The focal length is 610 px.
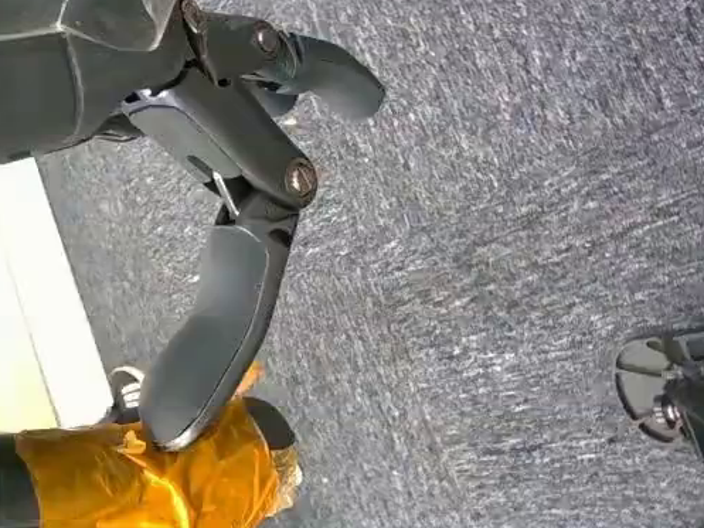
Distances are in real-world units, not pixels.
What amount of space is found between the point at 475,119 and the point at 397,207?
142mm

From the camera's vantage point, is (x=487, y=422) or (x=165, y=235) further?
(x=165, y=235)

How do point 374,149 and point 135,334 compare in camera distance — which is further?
point 135,334

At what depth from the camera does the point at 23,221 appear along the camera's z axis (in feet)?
4.33

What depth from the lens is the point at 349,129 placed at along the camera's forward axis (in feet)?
2.51

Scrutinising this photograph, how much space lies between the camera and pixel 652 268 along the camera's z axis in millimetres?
579

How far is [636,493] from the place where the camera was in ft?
2.10

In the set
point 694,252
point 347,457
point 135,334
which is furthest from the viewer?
point 135,334

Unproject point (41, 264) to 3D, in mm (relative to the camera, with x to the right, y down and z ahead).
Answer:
(-720, 0, 1337)

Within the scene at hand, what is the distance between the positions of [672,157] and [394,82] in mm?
300

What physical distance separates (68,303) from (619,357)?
120.1 centimetres

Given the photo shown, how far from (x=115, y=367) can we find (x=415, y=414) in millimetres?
822

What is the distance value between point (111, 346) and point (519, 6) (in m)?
1.10

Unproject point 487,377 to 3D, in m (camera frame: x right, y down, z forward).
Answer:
(0.154, 0.131, 0.718)

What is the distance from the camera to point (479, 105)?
0.65 m

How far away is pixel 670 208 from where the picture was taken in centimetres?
56.0

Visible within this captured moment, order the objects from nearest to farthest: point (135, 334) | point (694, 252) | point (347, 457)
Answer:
point (694, 252) < point (347, 457) < point (135, 334)

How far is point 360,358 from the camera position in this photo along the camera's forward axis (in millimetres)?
838

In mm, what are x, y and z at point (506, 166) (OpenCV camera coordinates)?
(157, -101, 648)

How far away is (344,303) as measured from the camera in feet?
2.74

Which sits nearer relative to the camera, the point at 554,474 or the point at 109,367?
the point at 554,474

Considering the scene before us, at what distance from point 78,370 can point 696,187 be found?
4.224ft

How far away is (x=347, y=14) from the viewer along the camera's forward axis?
0.73 m
